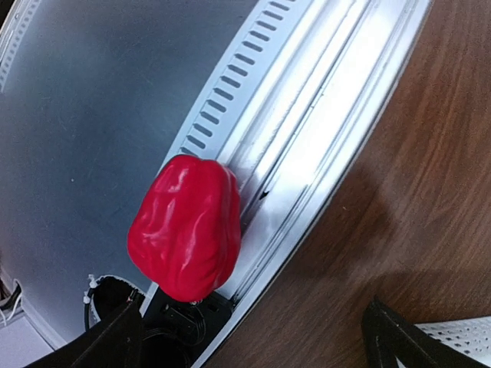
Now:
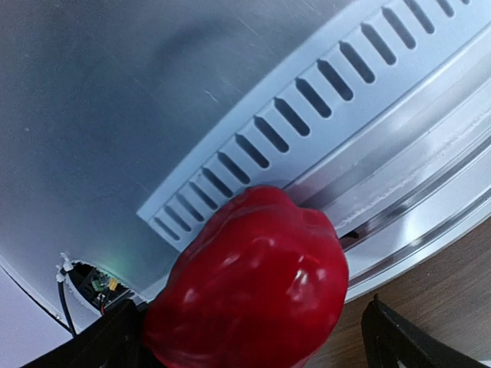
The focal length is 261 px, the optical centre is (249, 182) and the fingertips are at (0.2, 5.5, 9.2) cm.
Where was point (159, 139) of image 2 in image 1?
[151, 153]
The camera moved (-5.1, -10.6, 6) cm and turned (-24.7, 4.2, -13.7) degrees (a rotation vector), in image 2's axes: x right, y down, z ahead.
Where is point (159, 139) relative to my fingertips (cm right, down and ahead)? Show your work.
Match in image 1: (151, 153)
Lens distortion: small
With the camera's turn undone = (151, 153) rotated by (24.7, -4.2, 13.7) degrees = (135, -10)
Disparity in y = -10 − 139 = -149 px
Pixels from centre = -10 − 182 = -192 px
Depth = (focal length × move down − pixels from centre × move ahead) / disparity = (261 × (-10.6) − (-192) × 6) / (-149) = (-2766.6 − (-1152)) / (-149) = -1614.6 / (-149) = 10.8 cm
Right of the camera ≈ -4.0 cm
Down from the camera ≈ -1.9 cm
Offset = (right, down, depth) − fingertips = (-4.0, -1.9, 10.8) − (0.2, 5.5, 9.2) = (-4.2, -7.4, 1.6) cm
Between the fingers? no
